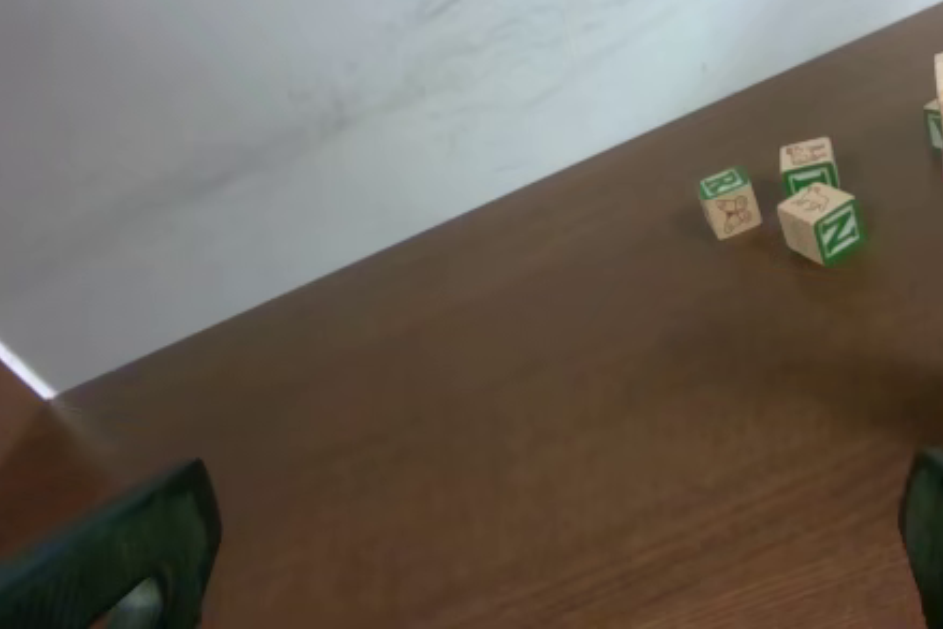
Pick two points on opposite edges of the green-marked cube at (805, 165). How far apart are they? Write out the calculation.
Physical size ≈ 2.9 cm
Opposite edges: (782, 171), (833, 160)
Size in the image = sqrt((833 - 782)^2 + (171 - 160)^2) = 52 px
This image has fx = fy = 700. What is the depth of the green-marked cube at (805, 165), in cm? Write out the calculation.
Depth = focal length * physical size / size in the image = 700 * 2.9 / 52 = 39.0 cm
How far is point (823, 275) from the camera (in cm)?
37.5
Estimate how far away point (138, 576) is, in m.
0.08
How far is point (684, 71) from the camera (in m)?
0.60
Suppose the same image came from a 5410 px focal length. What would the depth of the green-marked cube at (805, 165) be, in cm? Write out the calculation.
Depth = focal length * physical size / size in the image = 5410 * 2.9 / 52 = 301.7 cm
